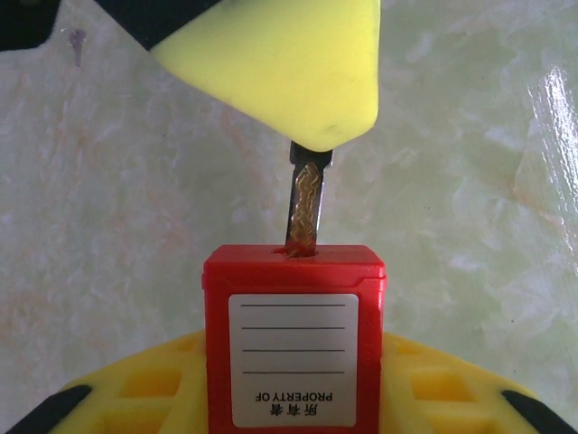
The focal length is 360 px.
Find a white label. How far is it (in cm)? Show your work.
Position in the image: (293, 343)
Endpoints: (231, 361), (357, 360)
Size in the image = √((357 - 231)² + (361 - 360)²) = 126 px
Actual size ≈ 2.6 cm
Distance = focal length × actual size / size in the image = 360 × 2.6 / 126 = 7.4 cm
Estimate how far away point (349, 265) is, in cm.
7.2
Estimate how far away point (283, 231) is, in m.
0.285
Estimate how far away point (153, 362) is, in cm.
7.1
